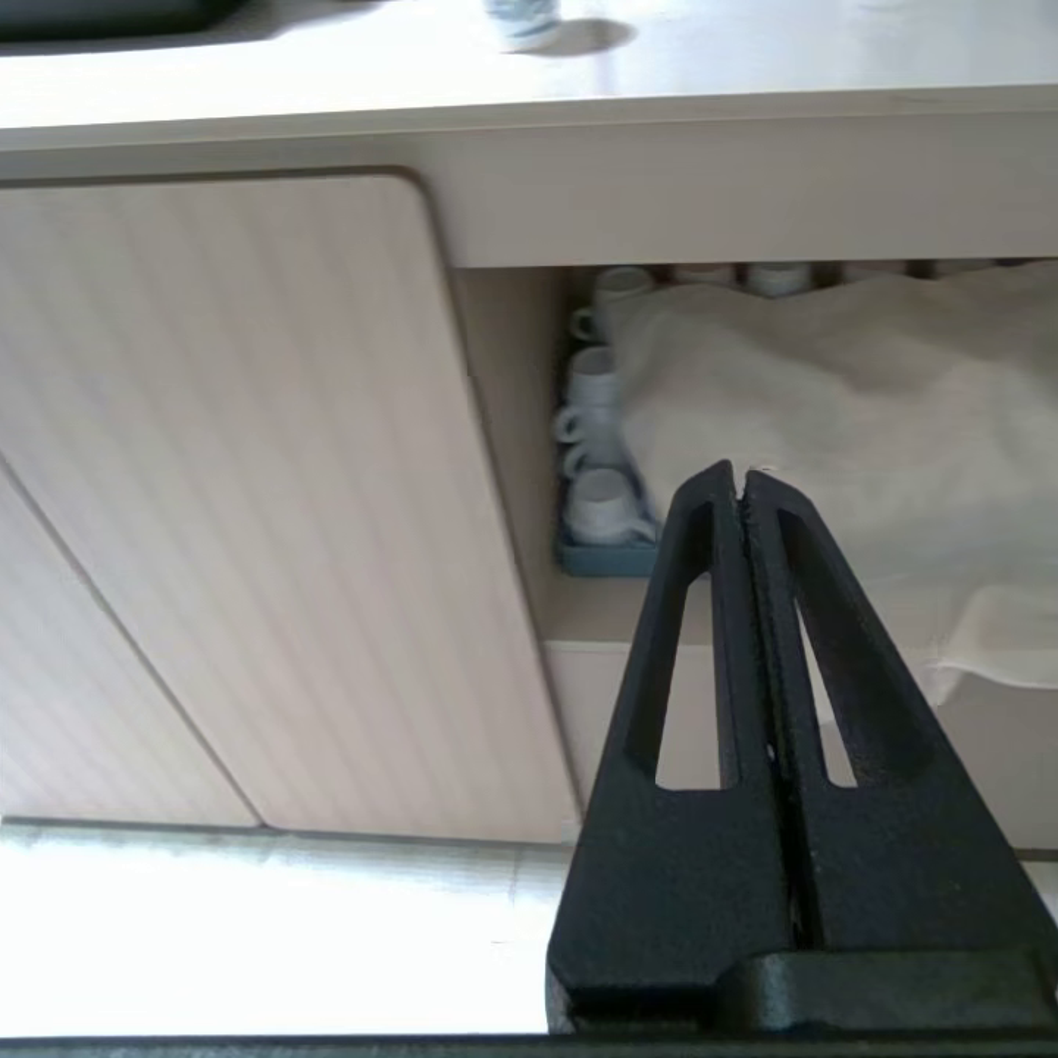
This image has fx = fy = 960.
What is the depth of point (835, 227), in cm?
58.6
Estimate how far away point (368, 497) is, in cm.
76.7
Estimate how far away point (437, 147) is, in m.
0.571
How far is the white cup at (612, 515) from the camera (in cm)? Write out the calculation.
Real size ~ 7.2 cm
Edges: (612, 469), (612, 544)
Size in pixels = 544 - 469 = 75 px
Depth = focal length * real size / size in pixels = 960 * 7.2 / 75 = 92.2 cm
